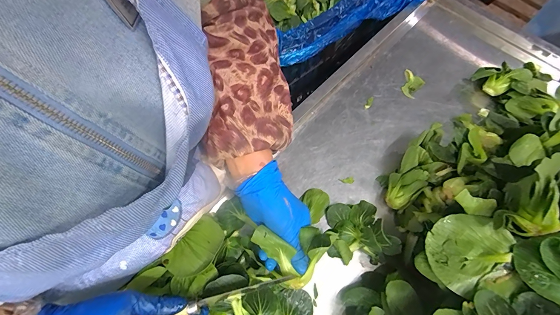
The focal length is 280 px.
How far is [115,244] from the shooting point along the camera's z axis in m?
0.200

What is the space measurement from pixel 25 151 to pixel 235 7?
234 millimetres

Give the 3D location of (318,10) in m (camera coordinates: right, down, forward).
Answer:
(0.084, -0.324, 0.626)

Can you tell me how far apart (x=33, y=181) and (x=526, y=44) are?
71.4 cm

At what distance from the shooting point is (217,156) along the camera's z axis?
0.295 m

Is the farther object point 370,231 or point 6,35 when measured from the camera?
point 370,231

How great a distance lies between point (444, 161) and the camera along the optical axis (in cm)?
35.6

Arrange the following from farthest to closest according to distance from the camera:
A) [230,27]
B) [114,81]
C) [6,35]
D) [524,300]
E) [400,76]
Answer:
[400,76] > [230,27] > [524,300] > [114,81] > [6,35]

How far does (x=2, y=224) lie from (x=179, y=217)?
0.175 meters

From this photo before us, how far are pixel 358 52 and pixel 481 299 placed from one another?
38.7 cm

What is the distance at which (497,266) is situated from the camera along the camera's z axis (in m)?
0.262

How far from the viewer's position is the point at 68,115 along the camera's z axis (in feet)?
0.495

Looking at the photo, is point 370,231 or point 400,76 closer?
point 370,231

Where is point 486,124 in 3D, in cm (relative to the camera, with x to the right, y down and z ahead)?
(32.5, -5.2, 44.8)

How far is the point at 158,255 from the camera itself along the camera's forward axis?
1.046 feet

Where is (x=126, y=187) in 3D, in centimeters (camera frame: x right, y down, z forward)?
(-10.7, 2.1, 19.8)

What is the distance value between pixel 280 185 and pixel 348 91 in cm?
25.1

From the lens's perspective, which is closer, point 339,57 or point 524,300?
point 524,300

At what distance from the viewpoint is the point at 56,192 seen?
0.534ft

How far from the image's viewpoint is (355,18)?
511mm

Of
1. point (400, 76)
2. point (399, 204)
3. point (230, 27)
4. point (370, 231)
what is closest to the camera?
point (230, 27)

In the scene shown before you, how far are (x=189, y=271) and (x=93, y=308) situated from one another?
8.9cm

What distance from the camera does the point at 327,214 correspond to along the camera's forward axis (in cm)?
40.5
